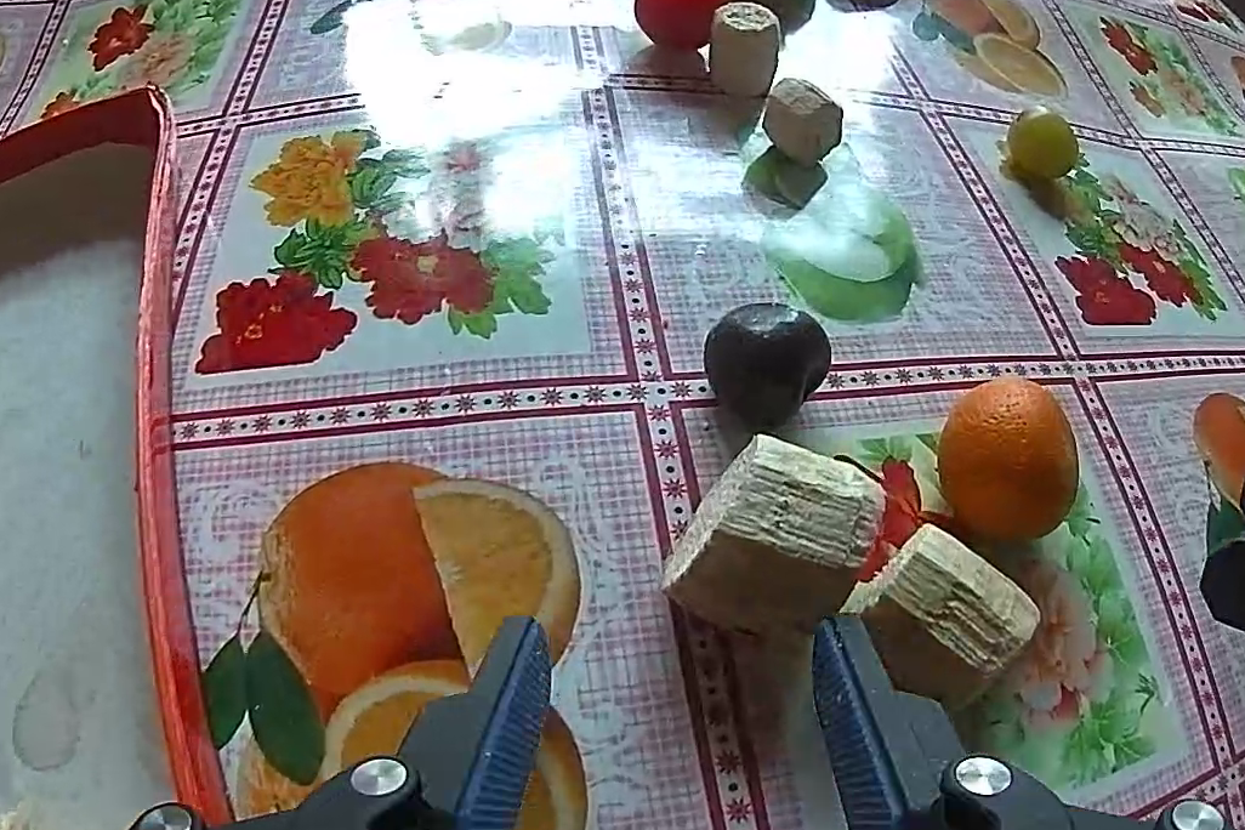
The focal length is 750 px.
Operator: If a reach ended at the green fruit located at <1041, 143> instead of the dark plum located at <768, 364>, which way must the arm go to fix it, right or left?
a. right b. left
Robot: b.
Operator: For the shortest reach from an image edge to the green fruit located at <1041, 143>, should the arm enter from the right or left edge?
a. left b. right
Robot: b.
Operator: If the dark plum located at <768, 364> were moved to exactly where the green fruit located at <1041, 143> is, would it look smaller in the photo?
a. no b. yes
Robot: b.
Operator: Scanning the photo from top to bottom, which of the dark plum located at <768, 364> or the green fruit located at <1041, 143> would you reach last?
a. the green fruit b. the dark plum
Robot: b.
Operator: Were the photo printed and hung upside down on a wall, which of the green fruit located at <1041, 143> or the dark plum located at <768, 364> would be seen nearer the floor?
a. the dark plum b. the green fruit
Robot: b.
